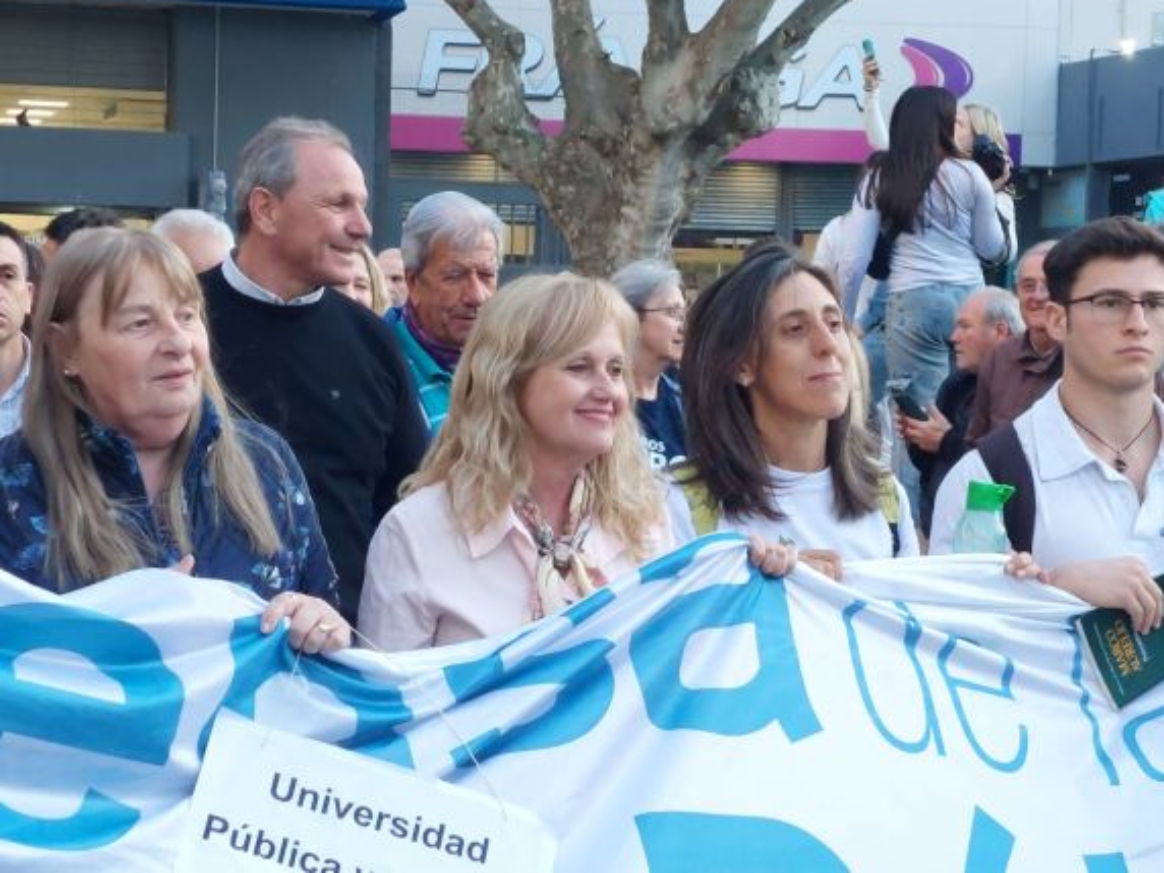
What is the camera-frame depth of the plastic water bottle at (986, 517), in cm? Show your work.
Edge pixels: (982, 480), (982, 553)
True size parallel to the image plane ≈ 16.0 cm
Size in pixels = 553 - 480 = 73 px
Focal length ≈ 2220 px
Depth = focal length * true size / size in pixels = 2220 * 16.0 / 73 = 486.6 cm
